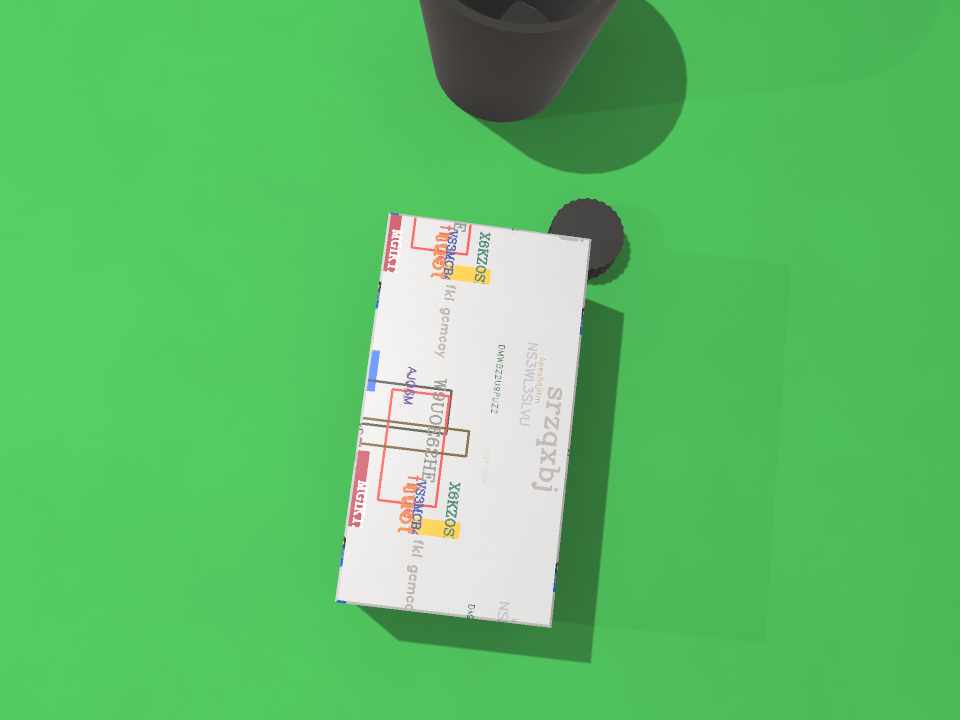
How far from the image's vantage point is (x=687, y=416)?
435mm

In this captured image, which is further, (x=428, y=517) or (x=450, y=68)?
(x=450, y=68)

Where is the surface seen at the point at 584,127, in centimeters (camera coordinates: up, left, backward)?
(9.2, -4.2, -45.4)

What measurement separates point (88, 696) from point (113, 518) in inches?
2.47

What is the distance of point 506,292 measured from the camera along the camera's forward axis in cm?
36.8

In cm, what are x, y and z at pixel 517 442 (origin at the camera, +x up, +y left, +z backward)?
(-2.6, -1.2, -36.0)

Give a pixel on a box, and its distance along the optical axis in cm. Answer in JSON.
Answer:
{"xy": [466, 422], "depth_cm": 36.0}

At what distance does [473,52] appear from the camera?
38.0cm

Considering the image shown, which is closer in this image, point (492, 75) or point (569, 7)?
point (492, 75)

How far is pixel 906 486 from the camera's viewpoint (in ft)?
1.430

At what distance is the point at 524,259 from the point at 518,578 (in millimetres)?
102

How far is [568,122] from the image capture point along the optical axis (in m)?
0.454

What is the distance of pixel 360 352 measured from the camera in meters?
0.432

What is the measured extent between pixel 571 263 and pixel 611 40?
0.135m

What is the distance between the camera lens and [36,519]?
1.357 feet

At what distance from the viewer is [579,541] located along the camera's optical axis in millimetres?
424

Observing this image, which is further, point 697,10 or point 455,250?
point 697,10

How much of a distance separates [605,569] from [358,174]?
17.8cm
